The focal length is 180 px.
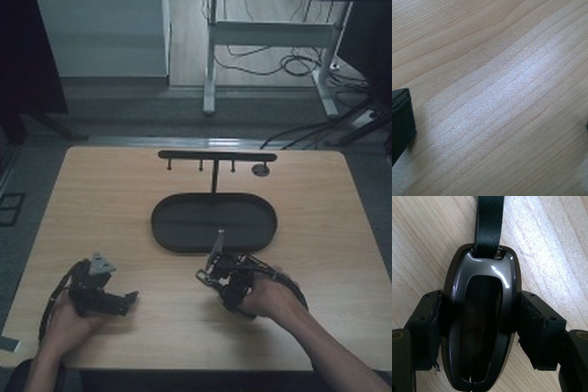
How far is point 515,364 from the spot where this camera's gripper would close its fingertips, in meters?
0.048

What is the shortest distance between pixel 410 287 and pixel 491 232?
0.057 m

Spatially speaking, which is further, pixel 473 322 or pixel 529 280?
pixel 529 280

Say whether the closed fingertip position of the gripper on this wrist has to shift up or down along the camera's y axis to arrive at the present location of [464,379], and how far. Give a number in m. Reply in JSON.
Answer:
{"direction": "down", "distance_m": 0.035}

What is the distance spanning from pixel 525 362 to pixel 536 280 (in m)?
0.057

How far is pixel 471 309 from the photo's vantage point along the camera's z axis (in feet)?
0.267

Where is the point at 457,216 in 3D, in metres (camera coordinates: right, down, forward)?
(-0.017, -0.041, 0.092)

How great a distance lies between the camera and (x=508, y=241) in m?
0.099

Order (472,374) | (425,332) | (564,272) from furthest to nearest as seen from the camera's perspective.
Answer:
1. (564,272)
2. (472,374)
3. (425,332)

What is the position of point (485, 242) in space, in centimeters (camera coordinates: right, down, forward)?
(-0.2, -2.1, 7.5)

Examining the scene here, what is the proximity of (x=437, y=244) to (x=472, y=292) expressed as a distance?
0.037m

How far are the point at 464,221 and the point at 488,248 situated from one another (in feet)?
0.096

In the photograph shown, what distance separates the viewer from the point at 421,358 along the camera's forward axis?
2.74 inches

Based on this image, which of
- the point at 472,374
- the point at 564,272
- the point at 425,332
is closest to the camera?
the point at 425,332

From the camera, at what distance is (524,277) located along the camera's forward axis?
10.7 centimetres

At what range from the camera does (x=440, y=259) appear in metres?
0.097

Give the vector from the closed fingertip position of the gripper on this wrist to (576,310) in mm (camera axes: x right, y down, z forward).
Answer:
(61, 1, 5)

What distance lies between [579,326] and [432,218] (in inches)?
4.31

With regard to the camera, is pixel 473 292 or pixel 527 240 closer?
pixel 473 292

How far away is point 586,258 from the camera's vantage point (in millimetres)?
108

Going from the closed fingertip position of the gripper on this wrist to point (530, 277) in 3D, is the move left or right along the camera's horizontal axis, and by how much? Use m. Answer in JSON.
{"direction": "right", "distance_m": 0.032}

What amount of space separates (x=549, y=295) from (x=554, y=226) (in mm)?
38

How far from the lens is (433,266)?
3.83 inches

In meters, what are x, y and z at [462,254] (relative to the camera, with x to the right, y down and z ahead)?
(-0.012, -0.017, 0.074)

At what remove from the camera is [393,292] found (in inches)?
3.87

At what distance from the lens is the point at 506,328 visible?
84 millimetres

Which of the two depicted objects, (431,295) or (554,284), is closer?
(431,295)
